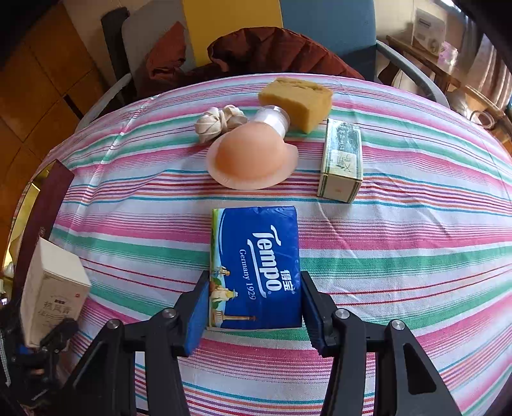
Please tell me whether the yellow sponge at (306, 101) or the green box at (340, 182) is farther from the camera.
The yellow sponge

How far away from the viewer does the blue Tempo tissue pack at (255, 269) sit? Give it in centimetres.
Roughly 10.4 centimetres

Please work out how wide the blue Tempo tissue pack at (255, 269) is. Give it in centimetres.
Roughly 5.0 centimetres

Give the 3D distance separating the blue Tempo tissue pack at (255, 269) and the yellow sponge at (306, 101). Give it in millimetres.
Roughly 156 millimetres

